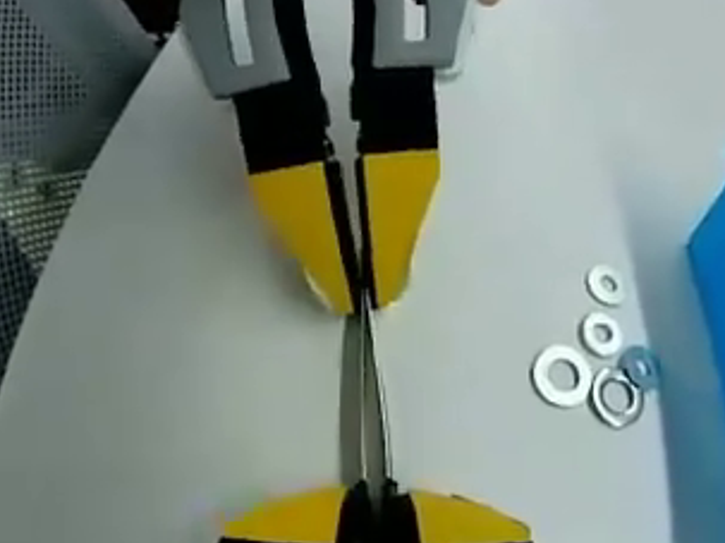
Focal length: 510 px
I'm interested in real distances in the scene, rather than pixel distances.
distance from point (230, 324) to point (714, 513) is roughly 165mm
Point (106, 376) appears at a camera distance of 139mm.
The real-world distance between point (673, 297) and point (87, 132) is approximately 275mm.
